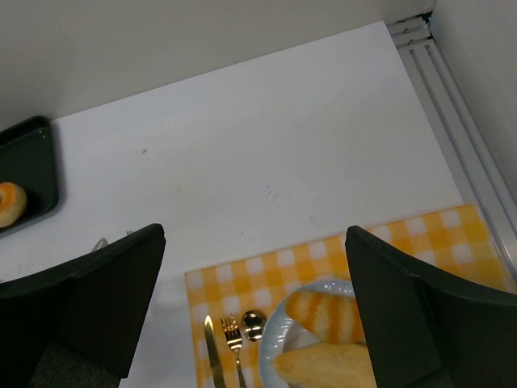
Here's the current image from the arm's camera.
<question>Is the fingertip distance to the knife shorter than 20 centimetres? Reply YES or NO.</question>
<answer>NO</answer>
